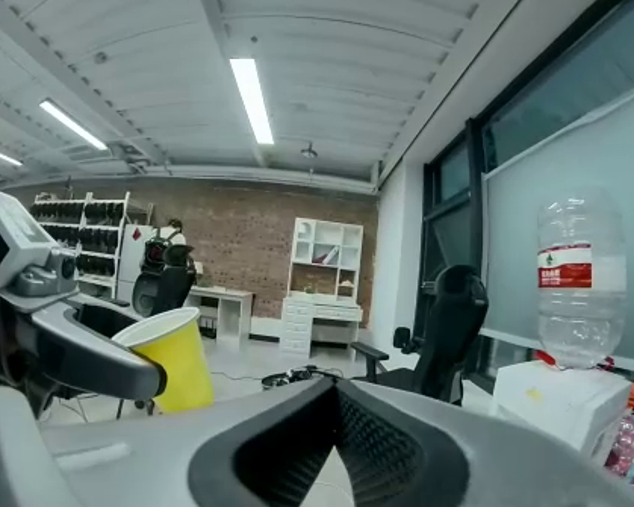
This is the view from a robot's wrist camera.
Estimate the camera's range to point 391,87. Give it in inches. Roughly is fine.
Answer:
73 inches.
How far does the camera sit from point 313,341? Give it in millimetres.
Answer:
3168 millimetres.
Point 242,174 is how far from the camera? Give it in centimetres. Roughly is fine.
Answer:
335 centimetres.
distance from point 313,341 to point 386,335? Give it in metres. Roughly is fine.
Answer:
1.14 metres.
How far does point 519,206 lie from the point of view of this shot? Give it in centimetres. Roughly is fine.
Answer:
117 centimetres.
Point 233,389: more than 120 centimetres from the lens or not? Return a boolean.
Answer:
True
